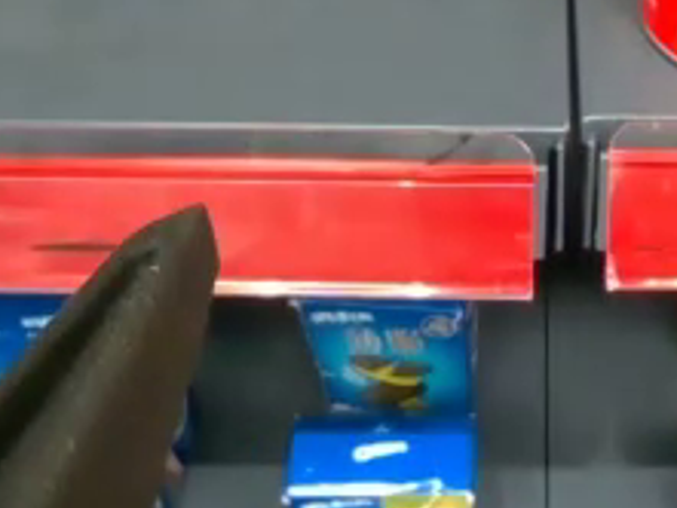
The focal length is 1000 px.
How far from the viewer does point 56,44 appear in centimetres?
30.5

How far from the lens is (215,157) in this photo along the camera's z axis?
0.919ft

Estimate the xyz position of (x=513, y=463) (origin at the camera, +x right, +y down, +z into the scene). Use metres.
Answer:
(0.105, 0.126, 0.592)

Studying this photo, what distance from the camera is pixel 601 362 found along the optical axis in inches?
24.53

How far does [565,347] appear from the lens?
0.63 metres

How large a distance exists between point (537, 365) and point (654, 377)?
0.07m

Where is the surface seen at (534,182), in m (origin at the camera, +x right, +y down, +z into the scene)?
(0.052, -0.019, 0.261)

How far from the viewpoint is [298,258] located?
0.28m

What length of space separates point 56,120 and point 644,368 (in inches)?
17.20

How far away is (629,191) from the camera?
0.843ft

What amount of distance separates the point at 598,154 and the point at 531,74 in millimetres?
30

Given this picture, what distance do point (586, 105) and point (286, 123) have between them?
0.262 feet

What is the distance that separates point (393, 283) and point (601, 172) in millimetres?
64

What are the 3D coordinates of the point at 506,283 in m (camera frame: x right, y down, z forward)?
(0.047, 0.008, 0.272)

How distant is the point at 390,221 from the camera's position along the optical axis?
0.889 ft

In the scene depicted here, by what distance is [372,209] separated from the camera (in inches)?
10.65

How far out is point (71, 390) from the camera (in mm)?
95
